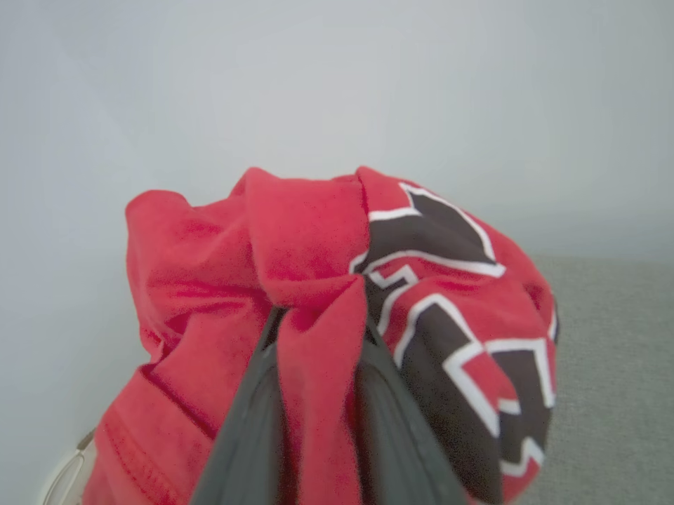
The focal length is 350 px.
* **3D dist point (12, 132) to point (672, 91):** 70.6 cm
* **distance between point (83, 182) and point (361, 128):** 40.5 cm
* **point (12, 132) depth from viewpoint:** 38.2 cm
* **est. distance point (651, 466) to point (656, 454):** 1.1 cm
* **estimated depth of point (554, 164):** 39.9 cm
